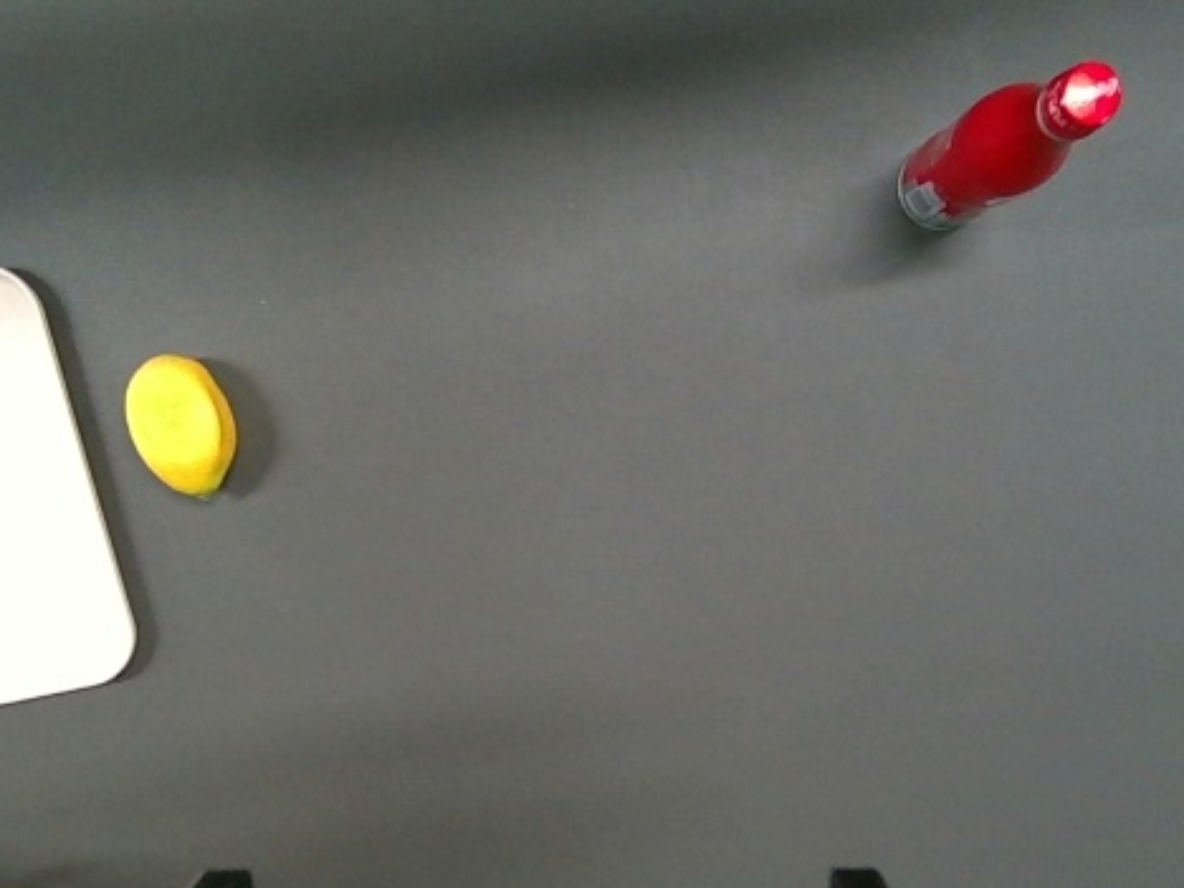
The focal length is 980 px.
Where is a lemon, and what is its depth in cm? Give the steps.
Location: (180, 418)
Edges: (142, 364), (222, 484)
Apparent size = sqrt((222 - 142)^2 + (484 - 364)^2) = 144 px
True size ≈ 8.3 cm
Distance from the camera = focal length * true size / apparent size = 980 * 8.3 / 144 = 56.5 cm
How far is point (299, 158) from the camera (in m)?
0.58
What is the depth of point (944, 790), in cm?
65.5
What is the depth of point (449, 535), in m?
0.62
